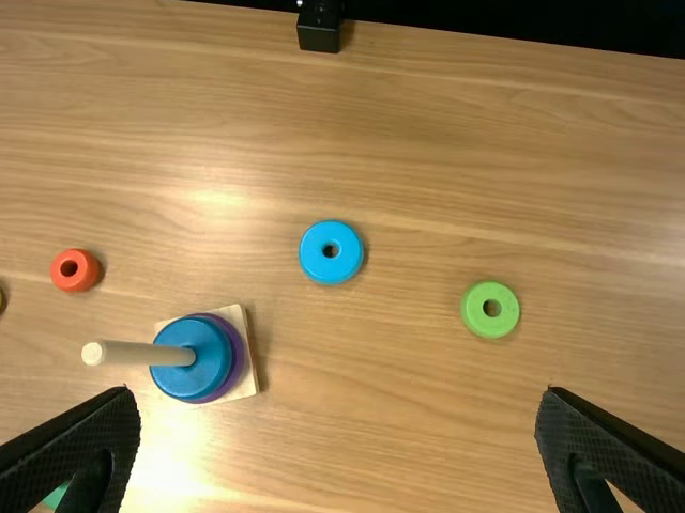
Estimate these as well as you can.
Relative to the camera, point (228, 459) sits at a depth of 14.7 in.
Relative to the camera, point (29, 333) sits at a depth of 16.0 in.
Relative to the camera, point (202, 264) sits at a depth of 16.4 in.
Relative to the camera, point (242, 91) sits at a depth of 18.1 in.
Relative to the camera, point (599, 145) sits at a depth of 17.0 in.
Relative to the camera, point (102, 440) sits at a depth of 3.2 in.
